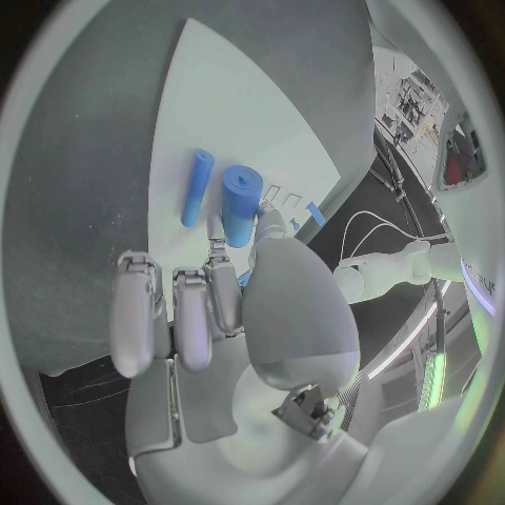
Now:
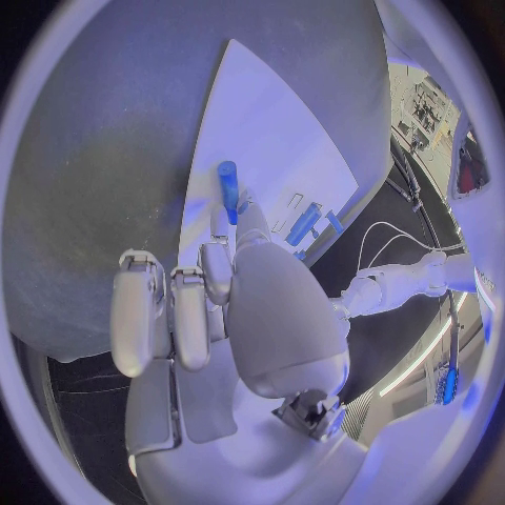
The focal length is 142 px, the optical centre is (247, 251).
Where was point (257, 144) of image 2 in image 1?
[224, 134]
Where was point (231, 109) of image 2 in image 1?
[192, 97]
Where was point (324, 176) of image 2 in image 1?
[304, 167]
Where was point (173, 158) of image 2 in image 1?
[130, 157]
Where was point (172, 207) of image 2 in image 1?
[135, 210]
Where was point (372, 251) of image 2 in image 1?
[355, 241]
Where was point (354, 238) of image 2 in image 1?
[336, 228]
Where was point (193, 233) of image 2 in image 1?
[161, 235]
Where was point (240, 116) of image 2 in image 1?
[202, 103]
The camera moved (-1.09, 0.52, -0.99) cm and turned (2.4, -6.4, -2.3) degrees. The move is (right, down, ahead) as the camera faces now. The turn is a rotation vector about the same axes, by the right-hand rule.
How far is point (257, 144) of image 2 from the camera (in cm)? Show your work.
Match in image 1: (224, 134)
Lens distortion: too large to triangulate
Estimated depth ≈ 9.9 cm
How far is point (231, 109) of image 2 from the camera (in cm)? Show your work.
Match in image 1: (192, 97)
Lens distortion: too large to triangulate
Estimated depth ≈ 7.2 cm
